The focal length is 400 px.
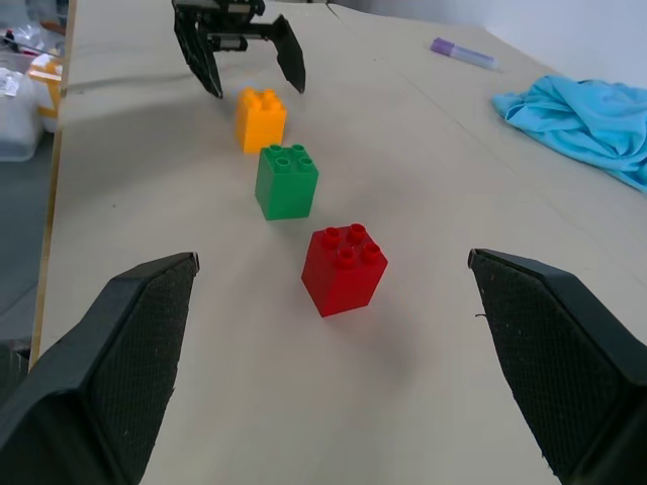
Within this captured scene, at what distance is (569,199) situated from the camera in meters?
0.385

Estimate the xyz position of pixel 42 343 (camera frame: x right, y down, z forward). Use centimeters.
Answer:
(-12.5, 4.7, 17.6)

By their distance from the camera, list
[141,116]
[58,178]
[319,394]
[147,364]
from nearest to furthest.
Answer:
1. [147,364]
2. [319,394]
3. [58,178]
4. [141,116]

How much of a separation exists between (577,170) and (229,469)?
470mm

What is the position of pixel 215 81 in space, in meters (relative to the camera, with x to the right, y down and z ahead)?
(-0.086, -0.130, 0.325)

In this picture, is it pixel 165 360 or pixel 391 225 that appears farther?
pixel 391 225

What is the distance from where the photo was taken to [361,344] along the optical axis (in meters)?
0.212

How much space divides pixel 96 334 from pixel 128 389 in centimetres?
1.1

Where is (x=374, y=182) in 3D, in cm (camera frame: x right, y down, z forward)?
(4.5, -4.7, 33.1)

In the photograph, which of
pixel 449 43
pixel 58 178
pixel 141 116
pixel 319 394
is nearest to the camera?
pixel 319 394

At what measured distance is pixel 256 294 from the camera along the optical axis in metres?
0.222

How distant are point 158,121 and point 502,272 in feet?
1.035

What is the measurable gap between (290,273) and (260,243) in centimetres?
3.1

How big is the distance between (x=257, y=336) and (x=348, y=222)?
11.7 centimetres

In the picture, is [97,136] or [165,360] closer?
[165,360]

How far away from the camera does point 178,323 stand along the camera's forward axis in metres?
0.088

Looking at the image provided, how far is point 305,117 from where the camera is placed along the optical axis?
1.271ft

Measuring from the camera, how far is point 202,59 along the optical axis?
321 mm

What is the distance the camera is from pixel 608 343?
2.42 inches

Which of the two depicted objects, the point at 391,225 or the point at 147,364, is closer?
the point at 147,364

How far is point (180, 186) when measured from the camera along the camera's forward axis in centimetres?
27.6

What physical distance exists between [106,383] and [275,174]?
7.76 inches

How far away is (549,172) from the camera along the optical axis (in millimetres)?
425
